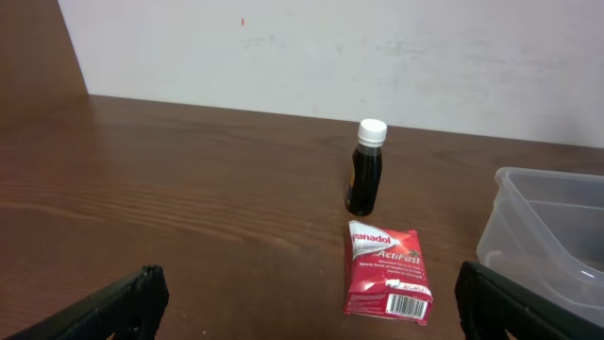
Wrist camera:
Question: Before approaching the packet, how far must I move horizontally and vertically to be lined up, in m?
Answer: Right by 0.070 meters and down by 0.128 meters.

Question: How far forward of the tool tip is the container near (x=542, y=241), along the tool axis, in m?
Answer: 0.107 meters.

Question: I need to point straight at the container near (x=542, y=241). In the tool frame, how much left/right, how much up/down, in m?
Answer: Right by 0.175 meters and down by 0.072 meters.

